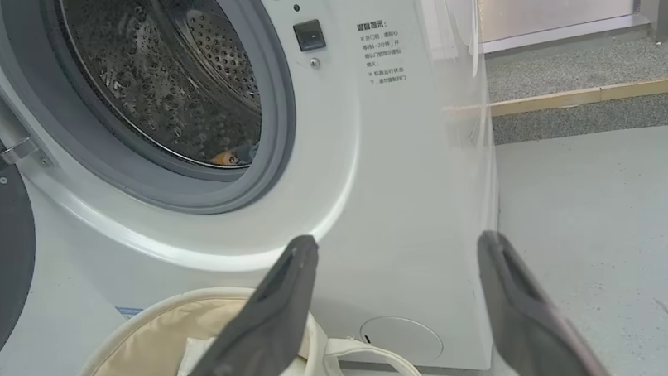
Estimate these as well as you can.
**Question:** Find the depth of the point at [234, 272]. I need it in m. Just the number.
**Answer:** 0.528

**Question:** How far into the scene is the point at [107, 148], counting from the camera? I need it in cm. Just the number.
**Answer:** 52.5

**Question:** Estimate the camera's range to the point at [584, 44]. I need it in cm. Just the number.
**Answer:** 103.0

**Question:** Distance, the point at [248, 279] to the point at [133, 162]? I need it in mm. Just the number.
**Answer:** 199

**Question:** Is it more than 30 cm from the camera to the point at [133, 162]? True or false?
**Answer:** True.

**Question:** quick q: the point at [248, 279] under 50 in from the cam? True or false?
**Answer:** True.

